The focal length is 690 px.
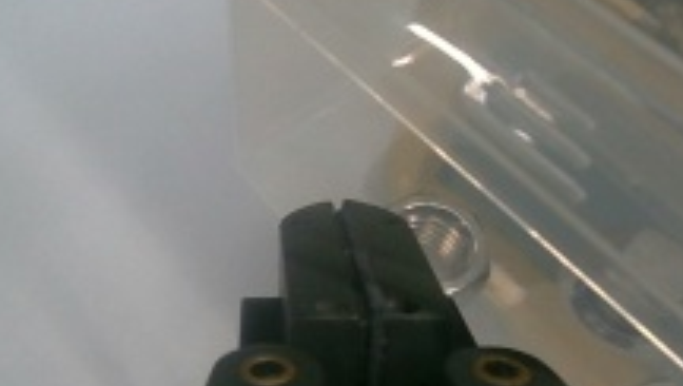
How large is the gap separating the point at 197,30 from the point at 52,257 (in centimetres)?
13.7

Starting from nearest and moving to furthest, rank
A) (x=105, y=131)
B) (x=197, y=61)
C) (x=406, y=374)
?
(x=406, y=374) < (x=105, y=131) < (x=197, y=61)

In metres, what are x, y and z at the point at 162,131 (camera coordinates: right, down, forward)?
(-0.077, -0.026, 0.290)

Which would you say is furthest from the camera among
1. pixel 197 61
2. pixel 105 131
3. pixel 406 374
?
pixel 197 61

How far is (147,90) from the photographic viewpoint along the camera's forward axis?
0.991 feet

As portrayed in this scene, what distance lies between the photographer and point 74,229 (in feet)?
0.839

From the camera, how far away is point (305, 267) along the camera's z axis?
0.335 ft

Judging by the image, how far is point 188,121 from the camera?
0.296 m

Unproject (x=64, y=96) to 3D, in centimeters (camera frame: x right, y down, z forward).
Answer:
(-12.1, -4.2, 29.1)

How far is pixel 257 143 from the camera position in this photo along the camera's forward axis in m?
0.277

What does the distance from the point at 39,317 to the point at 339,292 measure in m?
0.179

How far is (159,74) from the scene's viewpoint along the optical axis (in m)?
0.308

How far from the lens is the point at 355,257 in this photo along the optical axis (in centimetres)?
10.7

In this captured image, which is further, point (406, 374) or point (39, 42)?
point (39, 42)

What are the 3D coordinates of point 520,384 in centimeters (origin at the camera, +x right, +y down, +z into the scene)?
(1.9, 2.1, 7.6)

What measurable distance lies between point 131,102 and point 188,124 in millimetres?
27

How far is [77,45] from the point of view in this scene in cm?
30.9

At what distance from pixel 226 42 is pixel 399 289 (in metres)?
0.259

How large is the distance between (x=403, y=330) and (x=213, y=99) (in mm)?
238

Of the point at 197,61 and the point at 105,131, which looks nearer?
the point at 105,131

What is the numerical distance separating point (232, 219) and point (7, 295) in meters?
0.088

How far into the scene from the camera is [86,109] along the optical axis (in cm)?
29.0
